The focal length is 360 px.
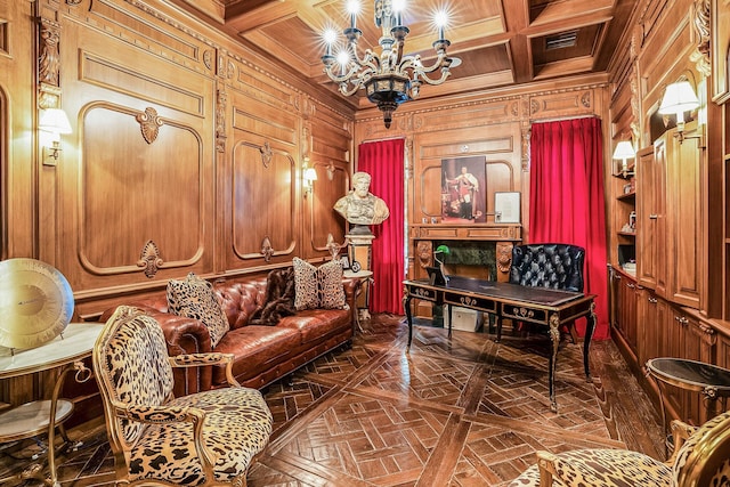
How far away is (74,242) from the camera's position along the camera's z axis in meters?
2.65

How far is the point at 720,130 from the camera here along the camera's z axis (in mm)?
2014

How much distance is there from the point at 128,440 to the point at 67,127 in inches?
82.8

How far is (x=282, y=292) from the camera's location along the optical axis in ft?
13.3

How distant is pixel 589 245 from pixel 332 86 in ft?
13.8

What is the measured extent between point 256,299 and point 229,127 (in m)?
1.89

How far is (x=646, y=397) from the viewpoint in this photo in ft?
9.70

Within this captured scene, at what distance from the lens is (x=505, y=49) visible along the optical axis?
427 centimetres

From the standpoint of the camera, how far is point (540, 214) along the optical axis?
4.99 m

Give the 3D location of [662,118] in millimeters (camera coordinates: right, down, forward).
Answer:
(2488, -1051, 3027)

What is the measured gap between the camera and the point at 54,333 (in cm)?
205

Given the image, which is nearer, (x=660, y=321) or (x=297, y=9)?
(x=660, y=321)

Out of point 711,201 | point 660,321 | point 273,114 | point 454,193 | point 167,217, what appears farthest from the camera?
point 454,193

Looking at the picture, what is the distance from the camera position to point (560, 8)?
3482 mm

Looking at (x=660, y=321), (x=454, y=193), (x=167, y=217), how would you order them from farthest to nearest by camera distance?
(x=454, y=193) → (x=167, y=217) → (x=660, y=321)

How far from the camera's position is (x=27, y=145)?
7.87ft

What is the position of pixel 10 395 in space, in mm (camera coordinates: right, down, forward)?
(-2334, 1000, 2383)

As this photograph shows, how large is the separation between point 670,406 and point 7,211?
4610mm

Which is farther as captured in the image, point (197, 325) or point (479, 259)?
point (479, 259)

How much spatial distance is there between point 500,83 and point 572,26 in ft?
4.95

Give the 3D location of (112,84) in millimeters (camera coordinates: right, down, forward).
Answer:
(-2005, -1258, 2869)

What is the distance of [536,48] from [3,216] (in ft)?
17.3

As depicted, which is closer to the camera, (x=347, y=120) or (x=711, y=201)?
(x=711, y=201)
